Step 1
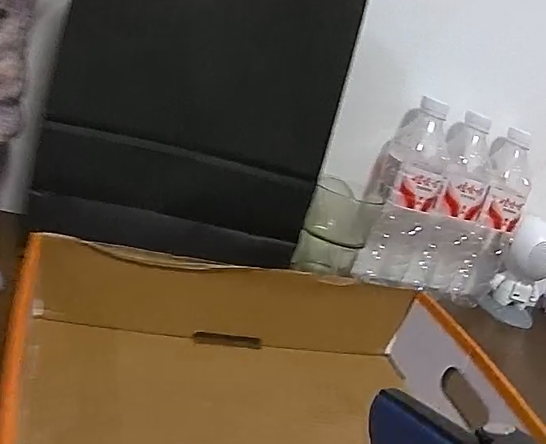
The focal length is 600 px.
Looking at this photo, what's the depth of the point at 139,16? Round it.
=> 47 cm
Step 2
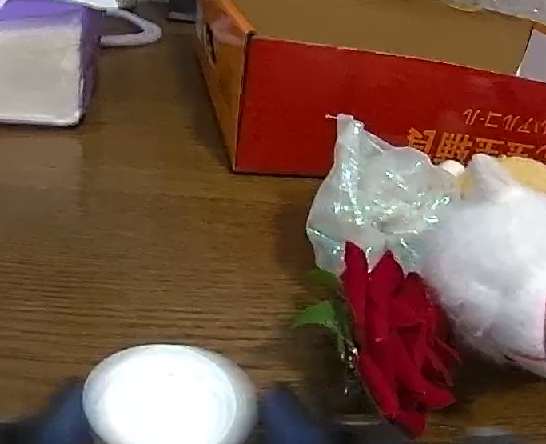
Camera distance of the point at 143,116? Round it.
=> 34 cm
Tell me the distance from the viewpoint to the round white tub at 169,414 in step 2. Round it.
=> 14 cm
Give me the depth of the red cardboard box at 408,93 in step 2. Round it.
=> 28 cm
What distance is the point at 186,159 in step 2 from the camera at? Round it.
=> 30 cm
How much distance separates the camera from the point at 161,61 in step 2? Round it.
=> 44 cm
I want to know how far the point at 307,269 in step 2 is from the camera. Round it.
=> 24 cm
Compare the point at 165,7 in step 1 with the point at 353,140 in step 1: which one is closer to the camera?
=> the point at 165,7 in step 1
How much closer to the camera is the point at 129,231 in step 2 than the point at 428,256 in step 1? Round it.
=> 44 cm
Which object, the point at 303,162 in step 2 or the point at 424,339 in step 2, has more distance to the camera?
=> the point at 303,162 in step 2
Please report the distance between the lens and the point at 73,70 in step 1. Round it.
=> 47 cm
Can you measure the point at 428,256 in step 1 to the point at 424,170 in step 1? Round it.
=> 10 cm
